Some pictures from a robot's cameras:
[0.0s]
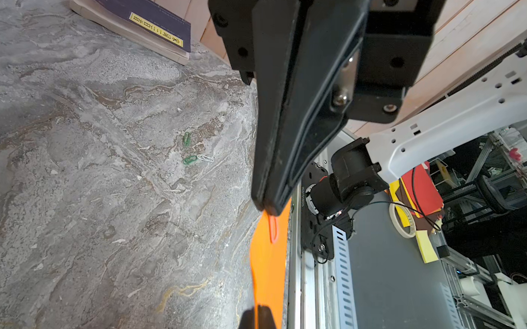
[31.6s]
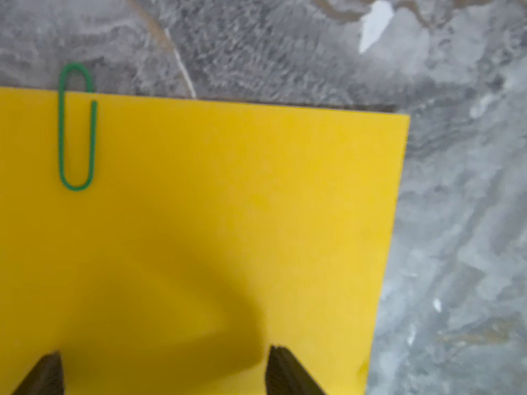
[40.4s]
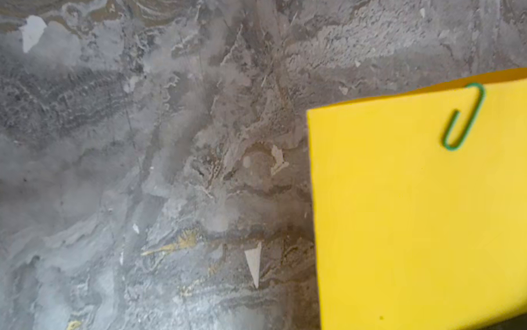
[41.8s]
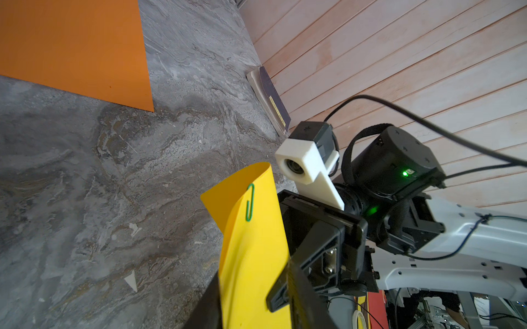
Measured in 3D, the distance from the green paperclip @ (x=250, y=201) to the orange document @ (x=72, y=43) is 274 mm.
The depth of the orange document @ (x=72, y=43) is 206 mm.
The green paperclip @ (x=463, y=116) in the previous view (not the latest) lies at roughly 132 mm from the camera.
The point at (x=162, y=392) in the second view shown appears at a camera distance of 98 mm.
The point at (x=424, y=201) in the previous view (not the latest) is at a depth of 140 mm.
